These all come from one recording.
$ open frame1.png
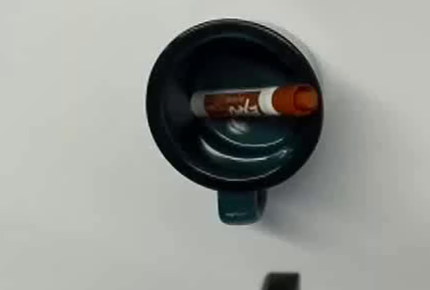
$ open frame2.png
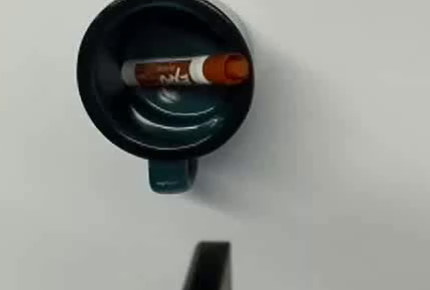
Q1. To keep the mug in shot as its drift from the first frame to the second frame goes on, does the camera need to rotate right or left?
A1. left

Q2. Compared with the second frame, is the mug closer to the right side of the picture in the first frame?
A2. yes

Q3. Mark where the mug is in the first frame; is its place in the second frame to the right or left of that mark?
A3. left

